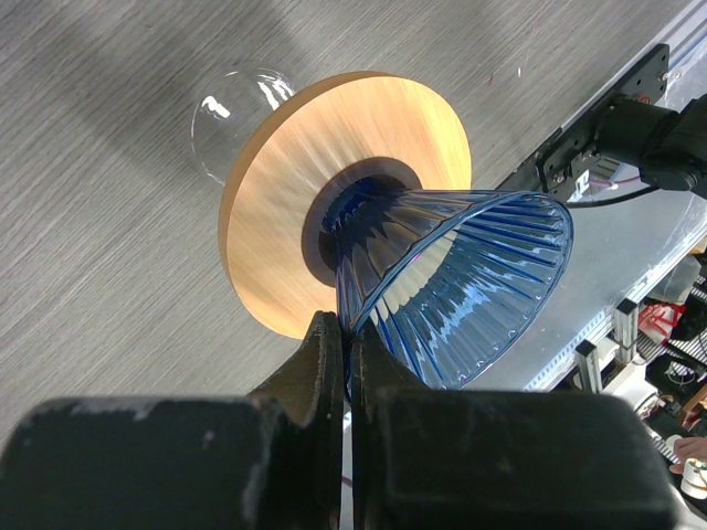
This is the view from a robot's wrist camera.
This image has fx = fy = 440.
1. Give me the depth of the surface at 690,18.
It's about 19.0 inches away.
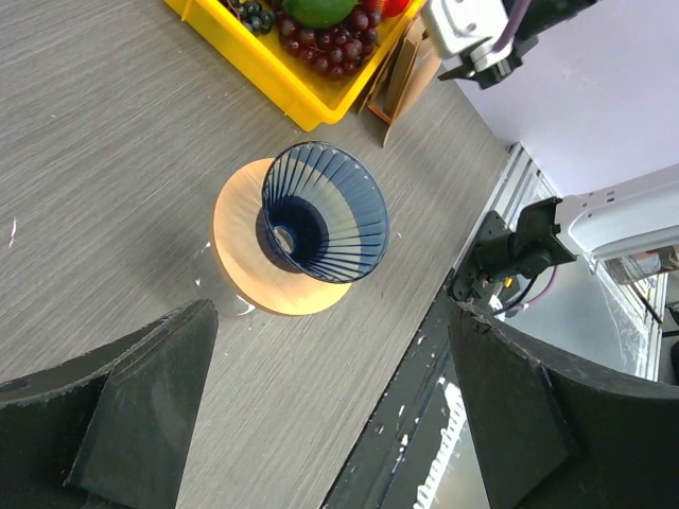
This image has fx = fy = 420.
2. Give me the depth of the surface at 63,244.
It's about 13.7 inches away.
